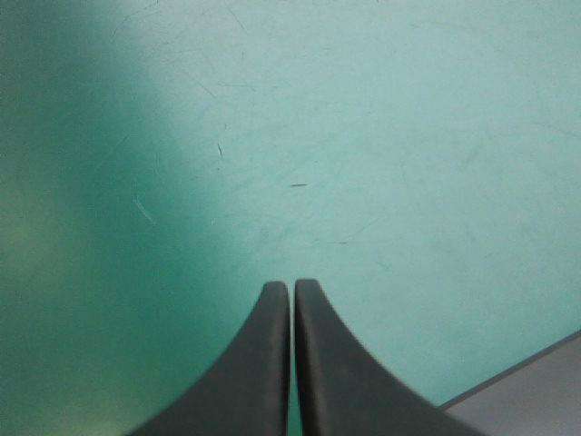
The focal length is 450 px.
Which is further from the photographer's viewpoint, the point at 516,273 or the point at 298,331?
the point at 516,273

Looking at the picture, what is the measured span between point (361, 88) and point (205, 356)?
0.17 metres

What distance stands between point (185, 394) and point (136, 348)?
0.537 ft

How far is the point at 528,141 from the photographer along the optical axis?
9.87 inches

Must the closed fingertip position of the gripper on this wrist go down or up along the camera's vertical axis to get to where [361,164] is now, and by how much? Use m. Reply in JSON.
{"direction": "up", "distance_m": 0.049}

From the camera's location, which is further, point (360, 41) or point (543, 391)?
point (360, 41)

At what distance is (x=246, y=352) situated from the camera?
8.2cm

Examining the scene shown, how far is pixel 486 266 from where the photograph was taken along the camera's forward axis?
0.23 metres

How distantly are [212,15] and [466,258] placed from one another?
0.703ft

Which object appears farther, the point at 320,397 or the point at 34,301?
the point at 34,301

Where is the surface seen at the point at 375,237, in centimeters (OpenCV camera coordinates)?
(4.6, 2.2, 23.3)

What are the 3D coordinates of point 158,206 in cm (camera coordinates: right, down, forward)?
(-7.0, 0.6, 24.4)

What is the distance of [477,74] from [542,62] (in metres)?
0.04

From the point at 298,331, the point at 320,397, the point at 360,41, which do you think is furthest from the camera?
the point at 360,41

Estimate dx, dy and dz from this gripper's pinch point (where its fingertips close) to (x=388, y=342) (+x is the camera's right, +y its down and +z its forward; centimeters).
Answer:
(4.6, 3.8, 9.3)

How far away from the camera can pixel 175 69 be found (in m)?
0.28

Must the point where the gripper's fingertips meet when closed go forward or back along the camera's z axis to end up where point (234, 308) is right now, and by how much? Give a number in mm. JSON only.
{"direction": "forward", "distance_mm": 102}

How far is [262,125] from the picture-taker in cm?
26.2

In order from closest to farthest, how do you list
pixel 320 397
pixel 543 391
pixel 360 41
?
pixel 320 397 < pixel 543 391 < pixel 360 41

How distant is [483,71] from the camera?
27.0cm

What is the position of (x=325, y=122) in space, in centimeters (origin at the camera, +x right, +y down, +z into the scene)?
(2.2, -4.3, 26.1)

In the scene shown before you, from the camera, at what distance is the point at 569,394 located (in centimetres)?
20.0

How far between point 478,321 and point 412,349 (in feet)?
0.11

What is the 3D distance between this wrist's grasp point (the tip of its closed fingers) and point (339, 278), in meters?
0.11

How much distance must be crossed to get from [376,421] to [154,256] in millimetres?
192

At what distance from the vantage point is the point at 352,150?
25.3 centimetres

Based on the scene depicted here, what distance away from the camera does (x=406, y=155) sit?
25.1cm
